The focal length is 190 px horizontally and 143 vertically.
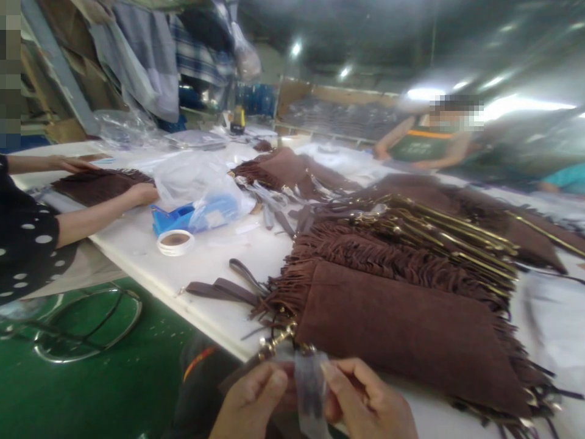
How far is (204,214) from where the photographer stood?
0.442 meters

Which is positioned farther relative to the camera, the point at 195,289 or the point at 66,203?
the point at 66,203

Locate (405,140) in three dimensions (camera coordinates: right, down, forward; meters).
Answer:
(0.847, -0.794, 1.598)

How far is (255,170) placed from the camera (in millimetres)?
662

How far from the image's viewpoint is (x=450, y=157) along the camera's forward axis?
159.3 cm

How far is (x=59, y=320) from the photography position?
29.69 inches

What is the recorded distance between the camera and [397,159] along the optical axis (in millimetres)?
1634

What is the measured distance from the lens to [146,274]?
1.176ft

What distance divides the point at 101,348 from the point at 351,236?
119.9 centimetres

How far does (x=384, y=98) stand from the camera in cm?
247.5

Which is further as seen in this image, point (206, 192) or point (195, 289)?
point (206, 192)

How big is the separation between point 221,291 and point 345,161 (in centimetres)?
101.7

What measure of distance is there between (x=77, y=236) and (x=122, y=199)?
0.464 feet

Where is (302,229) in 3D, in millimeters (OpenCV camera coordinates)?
(25, 37, 534)

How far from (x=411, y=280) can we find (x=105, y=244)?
26.56 inches

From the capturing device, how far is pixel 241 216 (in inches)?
21.48

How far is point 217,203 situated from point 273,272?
0.849 ft

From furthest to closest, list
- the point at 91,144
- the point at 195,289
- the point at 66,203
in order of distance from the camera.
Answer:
1. the point at 91,144
2. the point at 66,203
3. the point at 195,289

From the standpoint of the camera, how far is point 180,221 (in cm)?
44.2

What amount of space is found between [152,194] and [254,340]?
52.5 cm

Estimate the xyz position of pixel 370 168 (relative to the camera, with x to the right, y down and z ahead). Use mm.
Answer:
(466, -412, 1254)

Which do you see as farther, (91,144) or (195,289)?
(91,144)

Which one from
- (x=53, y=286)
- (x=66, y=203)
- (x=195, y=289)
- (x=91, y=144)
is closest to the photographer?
(x=195, y=289)
